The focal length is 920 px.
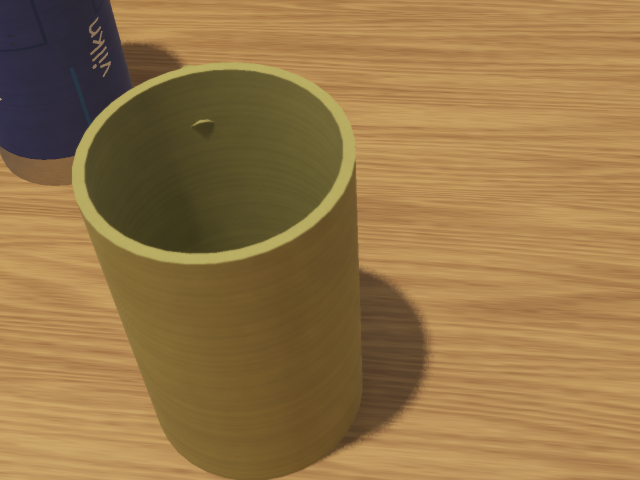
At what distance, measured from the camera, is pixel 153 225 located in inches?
10.86

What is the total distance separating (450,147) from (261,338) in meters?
0.174

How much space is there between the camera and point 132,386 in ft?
1.023

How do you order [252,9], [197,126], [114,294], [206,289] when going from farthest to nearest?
[252,9], [197,126], [114,294], [206,289]

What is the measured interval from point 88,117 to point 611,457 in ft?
0.733

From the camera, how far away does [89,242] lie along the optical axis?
354mm

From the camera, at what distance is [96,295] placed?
1.108 feet

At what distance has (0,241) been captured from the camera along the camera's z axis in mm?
357

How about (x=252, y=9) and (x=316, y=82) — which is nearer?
(x=316, y=82)

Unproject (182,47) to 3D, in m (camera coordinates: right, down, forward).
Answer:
(-0.064, -0.089, 0.429)

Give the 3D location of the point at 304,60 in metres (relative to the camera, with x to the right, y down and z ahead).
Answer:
(-0.007, -0.081, 0.418)

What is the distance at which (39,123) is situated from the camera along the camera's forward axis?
0.349 metres

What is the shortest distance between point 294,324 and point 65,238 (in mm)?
156

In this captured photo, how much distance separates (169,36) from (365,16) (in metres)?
0.093

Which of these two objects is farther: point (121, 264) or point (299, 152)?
point (299, 152)

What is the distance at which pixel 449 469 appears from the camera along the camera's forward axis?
0.287m

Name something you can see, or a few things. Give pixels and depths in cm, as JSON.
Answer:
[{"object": "mug", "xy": [249, 314], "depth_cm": 22.1}]

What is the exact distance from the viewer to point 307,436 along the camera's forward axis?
0.276 metres
